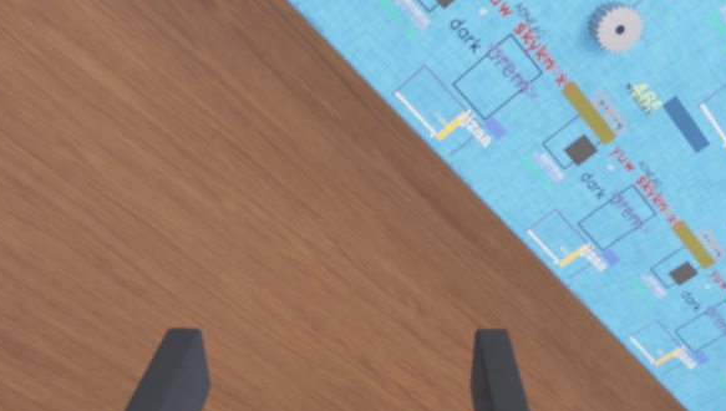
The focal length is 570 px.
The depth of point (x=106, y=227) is 4 feet.
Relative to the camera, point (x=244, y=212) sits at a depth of 4 feet.
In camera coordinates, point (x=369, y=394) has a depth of 5 feet.
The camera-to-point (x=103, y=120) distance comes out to 4 feet.
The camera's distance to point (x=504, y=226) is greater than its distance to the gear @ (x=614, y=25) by 3 feet.
